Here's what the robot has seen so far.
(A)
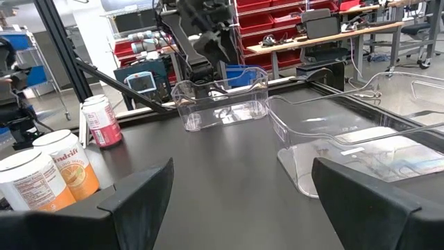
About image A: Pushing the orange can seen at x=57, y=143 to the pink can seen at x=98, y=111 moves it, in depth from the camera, farther
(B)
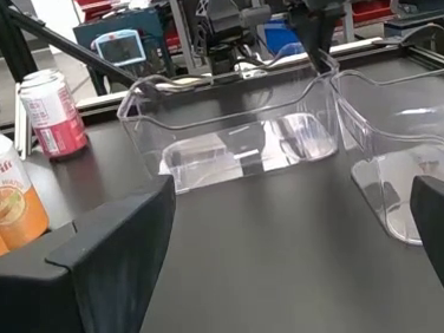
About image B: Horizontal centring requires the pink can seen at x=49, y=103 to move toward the right.
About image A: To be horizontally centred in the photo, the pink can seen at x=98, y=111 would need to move right.
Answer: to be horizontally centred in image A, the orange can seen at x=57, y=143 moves right.
